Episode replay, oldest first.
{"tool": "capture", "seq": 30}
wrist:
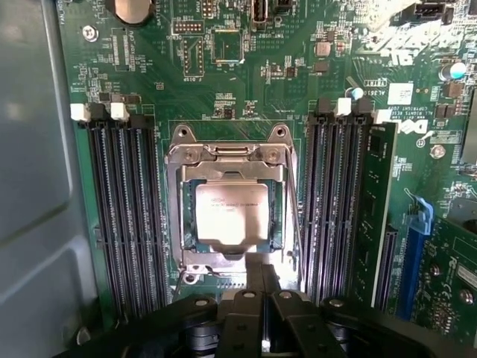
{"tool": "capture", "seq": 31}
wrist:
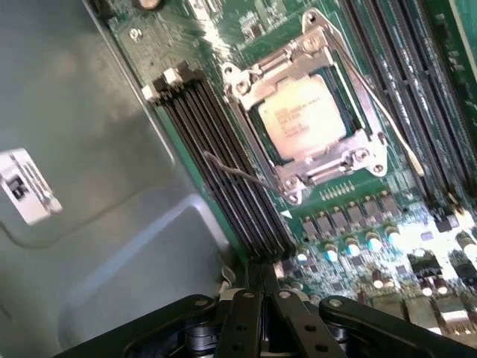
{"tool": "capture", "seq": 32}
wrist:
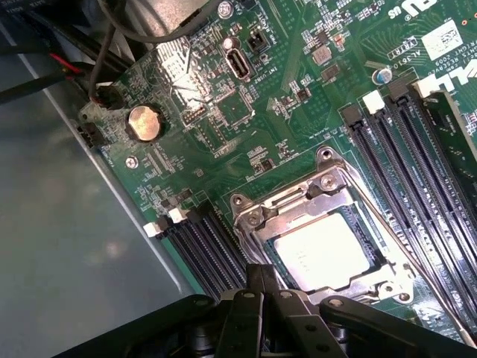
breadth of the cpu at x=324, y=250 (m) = 0.042
